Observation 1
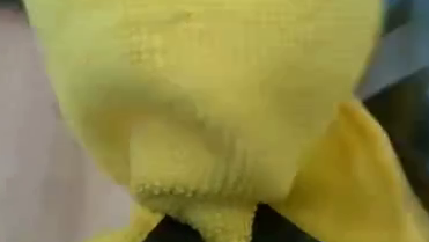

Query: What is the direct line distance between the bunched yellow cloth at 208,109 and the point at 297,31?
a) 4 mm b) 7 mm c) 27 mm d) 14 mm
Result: c)
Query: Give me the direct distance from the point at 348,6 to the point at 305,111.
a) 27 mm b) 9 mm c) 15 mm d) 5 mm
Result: a)
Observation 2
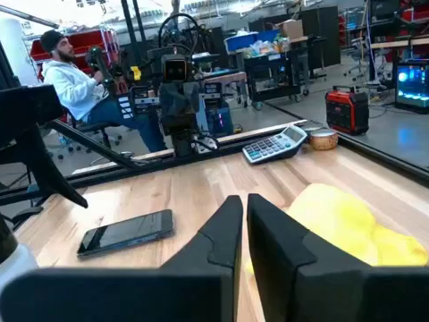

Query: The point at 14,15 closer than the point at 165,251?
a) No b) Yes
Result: a)
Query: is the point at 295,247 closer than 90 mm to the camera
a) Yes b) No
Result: a)
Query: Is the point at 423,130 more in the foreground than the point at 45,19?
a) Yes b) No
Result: a)
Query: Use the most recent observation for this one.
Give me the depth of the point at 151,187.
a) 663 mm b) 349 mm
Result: a)
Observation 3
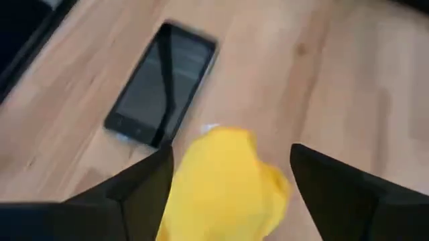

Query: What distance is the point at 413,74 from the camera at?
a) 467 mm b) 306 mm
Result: b)
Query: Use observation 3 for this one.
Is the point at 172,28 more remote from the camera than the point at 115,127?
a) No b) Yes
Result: b)
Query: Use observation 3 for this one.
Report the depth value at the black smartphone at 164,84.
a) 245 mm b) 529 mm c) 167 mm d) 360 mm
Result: a)
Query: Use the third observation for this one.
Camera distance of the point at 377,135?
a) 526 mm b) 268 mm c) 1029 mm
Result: b)
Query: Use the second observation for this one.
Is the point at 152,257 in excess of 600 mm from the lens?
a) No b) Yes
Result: a)
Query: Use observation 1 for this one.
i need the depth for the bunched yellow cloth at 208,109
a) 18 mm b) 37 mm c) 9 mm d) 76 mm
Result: d)
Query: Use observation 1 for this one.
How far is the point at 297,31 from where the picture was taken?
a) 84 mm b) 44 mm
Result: a)
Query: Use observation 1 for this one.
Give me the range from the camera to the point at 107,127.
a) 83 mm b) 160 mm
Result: a)
